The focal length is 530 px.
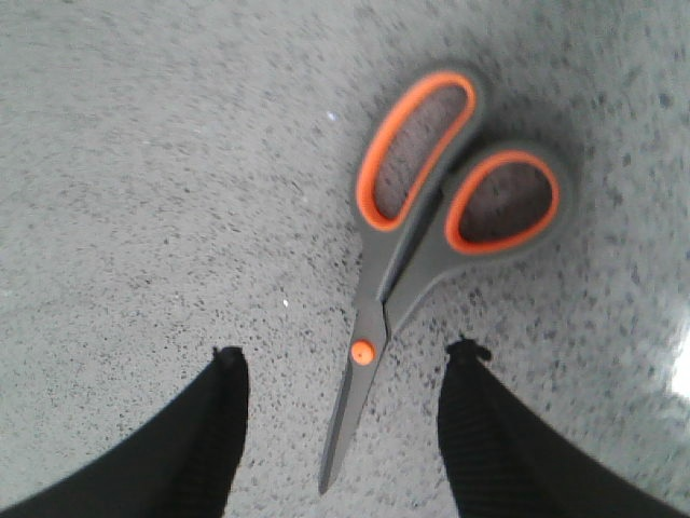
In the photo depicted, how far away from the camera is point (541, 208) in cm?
18.7

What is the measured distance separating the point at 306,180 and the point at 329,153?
1.6 cm

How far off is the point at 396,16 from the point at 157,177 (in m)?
0.146

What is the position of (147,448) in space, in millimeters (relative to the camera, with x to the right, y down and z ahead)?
(-28, 29, 75)

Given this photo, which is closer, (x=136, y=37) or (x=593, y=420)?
(x=593, y=420)

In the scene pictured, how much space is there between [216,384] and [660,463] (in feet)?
0.538

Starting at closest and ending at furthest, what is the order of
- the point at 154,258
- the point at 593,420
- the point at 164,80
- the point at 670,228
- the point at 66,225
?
the point at 670,228 → the point at 593,420 → the point at 164,80 → the point at 154,258 → the point at 66,225

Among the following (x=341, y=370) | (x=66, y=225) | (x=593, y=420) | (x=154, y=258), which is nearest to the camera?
(x=593, y=420)

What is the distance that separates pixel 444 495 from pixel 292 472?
78mm

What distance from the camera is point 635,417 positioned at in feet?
0.599

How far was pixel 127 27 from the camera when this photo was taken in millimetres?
270

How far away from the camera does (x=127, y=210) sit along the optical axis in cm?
29.0

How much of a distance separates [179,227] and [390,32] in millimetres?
143

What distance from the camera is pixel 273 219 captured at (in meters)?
0.244

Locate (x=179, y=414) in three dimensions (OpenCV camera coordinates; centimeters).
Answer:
(-2.6, 2.8, 8.4)

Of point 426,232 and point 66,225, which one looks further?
point 66,225

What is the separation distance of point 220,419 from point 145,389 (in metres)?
0.242

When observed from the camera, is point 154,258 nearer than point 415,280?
No

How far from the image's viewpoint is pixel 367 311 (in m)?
0.221

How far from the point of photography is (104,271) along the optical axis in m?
0.307

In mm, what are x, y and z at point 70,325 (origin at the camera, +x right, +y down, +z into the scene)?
(-170, 54, 331)

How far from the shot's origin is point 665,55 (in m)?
0.163

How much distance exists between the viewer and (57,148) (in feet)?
1.017
